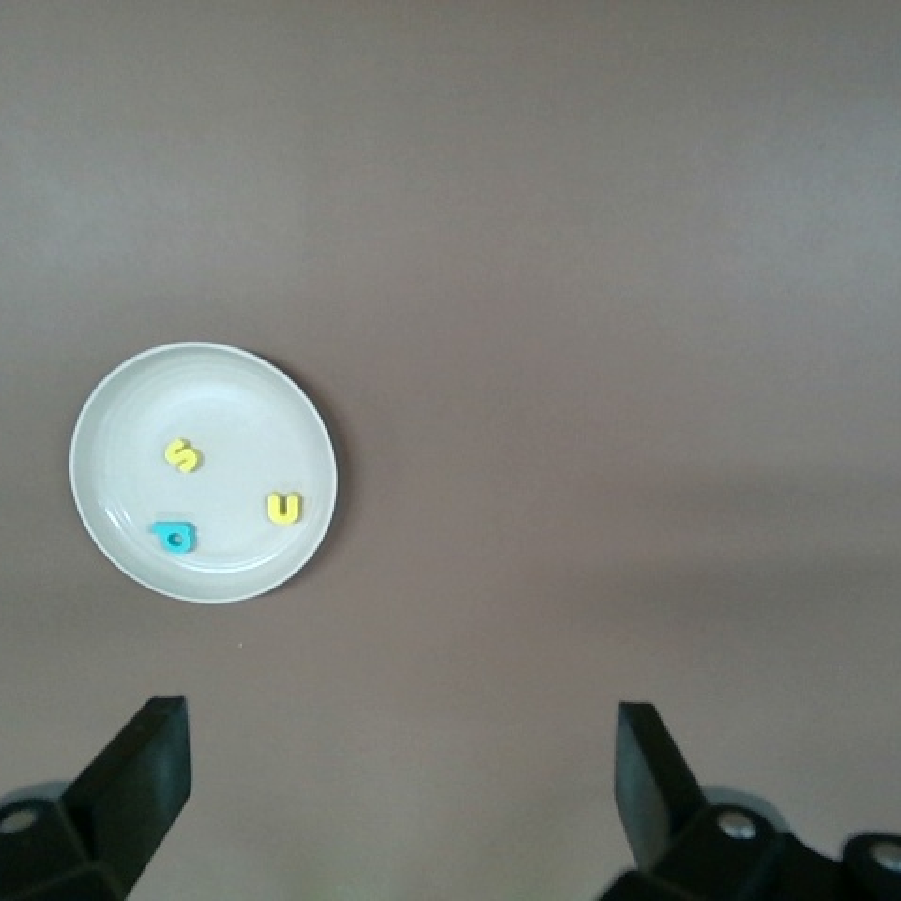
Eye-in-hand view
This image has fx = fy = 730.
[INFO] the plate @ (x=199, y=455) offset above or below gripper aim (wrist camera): Up: 1.3 cm
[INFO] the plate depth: 55.4 cm
